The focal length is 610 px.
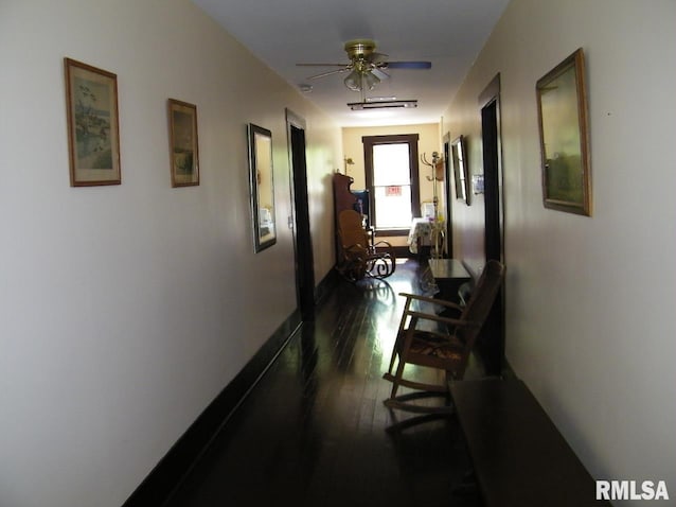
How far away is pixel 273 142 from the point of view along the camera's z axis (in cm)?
549

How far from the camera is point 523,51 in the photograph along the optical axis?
10.9ft

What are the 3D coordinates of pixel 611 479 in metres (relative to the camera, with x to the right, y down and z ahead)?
(0.95, 0.78, 2.09)

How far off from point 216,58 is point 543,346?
265cm

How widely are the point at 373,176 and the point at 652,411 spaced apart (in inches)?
408

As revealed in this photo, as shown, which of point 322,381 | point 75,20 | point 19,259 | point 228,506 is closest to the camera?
point 19,259

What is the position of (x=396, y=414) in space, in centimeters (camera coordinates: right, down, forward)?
(37, 101, 382)

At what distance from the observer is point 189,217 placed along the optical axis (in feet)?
10.9

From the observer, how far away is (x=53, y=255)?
2033mm

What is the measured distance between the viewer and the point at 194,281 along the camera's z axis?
3.37m

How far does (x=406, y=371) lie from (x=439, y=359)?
990 millimetres

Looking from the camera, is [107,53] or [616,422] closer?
[616,422]

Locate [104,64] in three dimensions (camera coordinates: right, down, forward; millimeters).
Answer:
(-940, -761, 2436)

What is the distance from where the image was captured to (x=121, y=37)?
2.60 meters

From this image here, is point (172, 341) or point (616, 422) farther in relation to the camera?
point (172, 341)

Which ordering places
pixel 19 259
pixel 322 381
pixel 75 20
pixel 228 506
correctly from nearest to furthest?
pixel 19 259
pixel 75 20
pixel 228 506
pixel 322 381

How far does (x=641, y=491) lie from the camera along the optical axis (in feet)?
5.95

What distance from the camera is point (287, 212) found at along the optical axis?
604 cm

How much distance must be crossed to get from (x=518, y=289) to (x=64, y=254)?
8.59 ft

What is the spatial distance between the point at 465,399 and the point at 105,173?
1.90 metres

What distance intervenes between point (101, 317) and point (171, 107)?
1.25m

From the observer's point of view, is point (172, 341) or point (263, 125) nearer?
point (172, 341)

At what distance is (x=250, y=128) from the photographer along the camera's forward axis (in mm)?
4594
